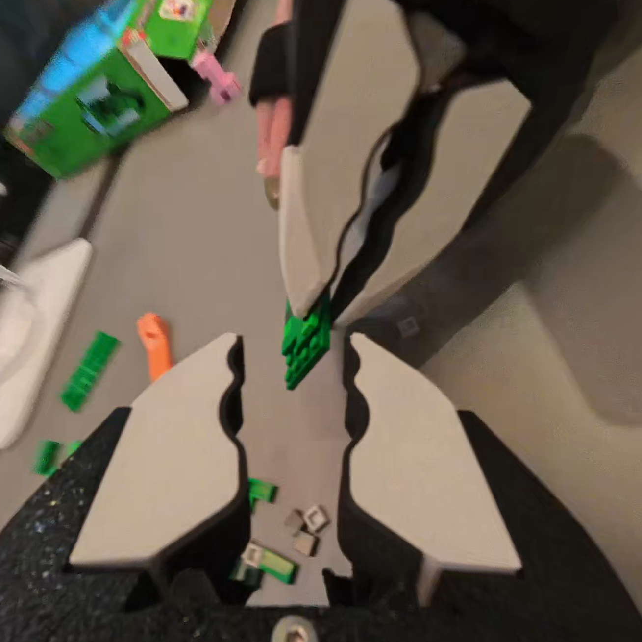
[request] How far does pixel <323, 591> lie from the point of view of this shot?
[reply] 14.0 cm
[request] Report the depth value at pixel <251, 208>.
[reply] 29.2 cm
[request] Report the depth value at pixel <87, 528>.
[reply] 6.0 cm
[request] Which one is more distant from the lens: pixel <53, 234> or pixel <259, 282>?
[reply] pixel <53, 234>
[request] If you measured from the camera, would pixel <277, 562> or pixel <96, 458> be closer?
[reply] pixel <96, 458>
